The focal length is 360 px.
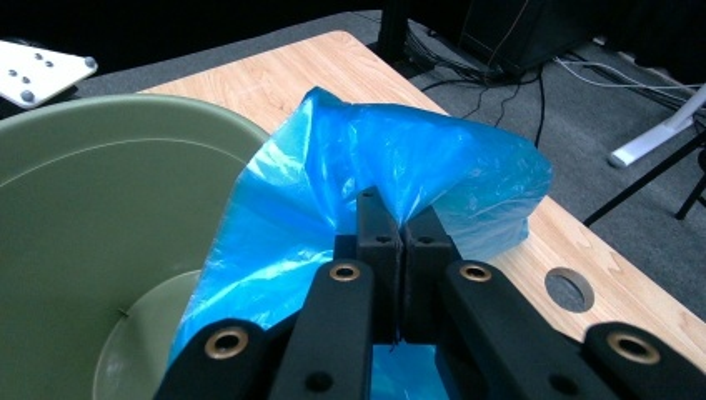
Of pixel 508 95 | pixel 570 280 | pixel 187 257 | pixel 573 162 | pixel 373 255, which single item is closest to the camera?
pixel 373 255

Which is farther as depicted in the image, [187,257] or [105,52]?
[105,52]

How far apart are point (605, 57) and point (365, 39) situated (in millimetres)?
1215

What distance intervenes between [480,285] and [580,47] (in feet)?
7.31

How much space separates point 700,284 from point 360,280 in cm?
143.3

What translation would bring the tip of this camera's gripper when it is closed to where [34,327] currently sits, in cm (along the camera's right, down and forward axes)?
(-19.1, 6.7, 9.4)

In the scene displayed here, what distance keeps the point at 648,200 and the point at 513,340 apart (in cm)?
155.3

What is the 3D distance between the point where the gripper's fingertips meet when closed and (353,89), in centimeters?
48.2

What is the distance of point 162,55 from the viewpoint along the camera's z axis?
1.28 m

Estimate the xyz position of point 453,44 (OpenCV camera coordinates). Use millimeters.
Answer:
(451, -691, 1604)

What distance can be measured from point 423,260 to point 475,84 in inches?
66.31

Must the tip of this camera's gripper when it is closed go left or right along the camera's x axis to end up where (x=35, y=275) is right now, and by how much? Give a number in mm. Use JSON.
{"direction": "left", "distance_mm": 190}

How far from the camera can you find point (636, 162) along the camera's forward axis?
4.420 feet

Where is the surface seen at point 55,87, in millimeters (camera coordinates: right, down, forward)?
(-196, -74, 238)

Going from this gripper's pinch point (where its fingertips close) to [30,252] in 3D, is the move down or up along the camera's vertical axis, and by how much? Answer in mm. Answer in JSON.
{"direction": "down", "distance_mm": 23}

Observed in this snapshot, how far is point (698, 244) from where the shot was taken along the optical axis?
114.0 centimetres

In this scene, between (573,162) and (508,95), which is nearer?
(573,162)

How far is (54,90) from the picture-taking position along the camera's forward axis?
9.29 inches

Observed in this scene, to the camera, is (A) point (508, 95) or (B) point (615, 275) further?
(A) point (508, 95)

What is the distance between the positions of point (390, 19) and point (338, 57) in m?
1.00

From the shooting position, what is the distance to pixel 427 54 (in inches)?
62.78

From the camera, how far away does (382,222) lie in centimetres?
8.9

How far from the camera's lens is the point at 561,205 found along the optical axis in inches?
47.52

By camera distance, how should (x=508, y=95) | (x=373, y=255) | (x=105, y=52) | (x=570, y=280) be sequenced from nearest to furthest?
1. (x=373, y=255)
2. (x=570, y=280)
3. (x=105, y=52)
4. (x=508, y=95)

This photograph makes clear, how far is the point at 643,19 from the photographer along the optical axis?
165.8 cm

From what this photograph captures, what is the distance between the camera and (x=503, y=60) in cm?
150.6

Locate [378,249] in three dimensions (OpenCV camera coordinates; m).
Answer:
(0.006, 0.011, 0.078)
